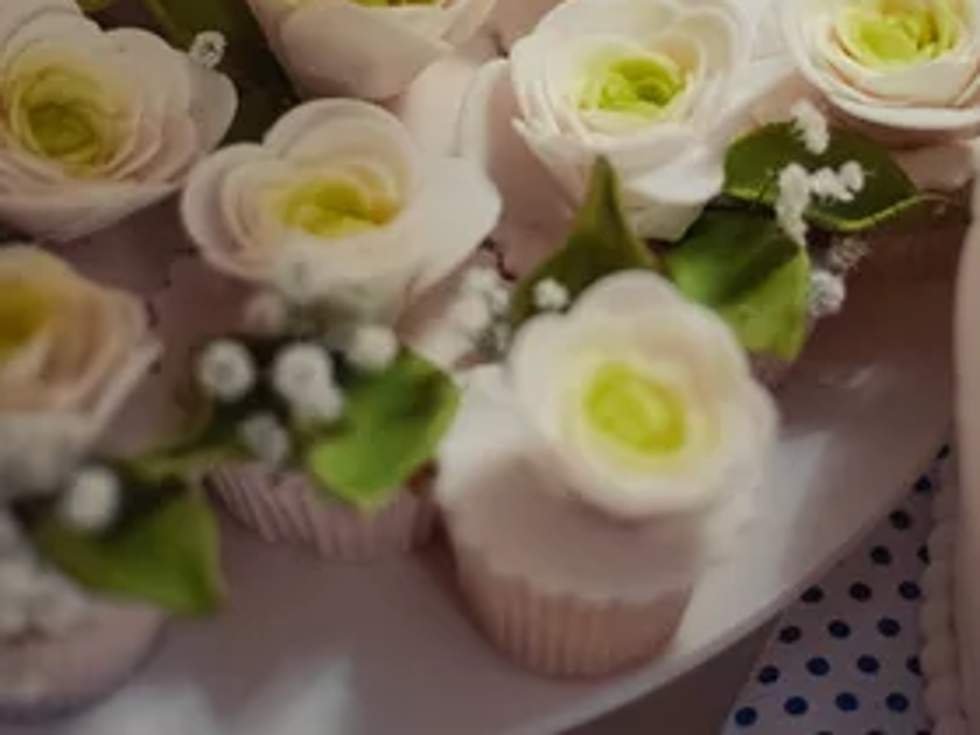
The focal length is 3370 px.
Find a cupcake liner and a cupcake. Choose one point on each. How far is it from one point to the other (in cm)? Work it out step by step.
Cupcake liner: pixel (565, 624), depth ≈ 65.3 cm
Cupcake: pixel (327, 323), depth ≈ 66.3 cm
Offset in the image plane ≈ 7.4 cm
Depth offset = 66.3 - 65.3 = 1.0 cm
Total distance = sqrt(offset in the image plane^2 + depth offset^2) = sqrt(7.4^2 + 1.0^2) = 7.5 cm
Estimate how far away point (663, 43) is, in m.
0.715
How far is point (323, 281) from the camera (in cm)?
65.5
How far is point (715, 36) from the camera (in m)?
0.711
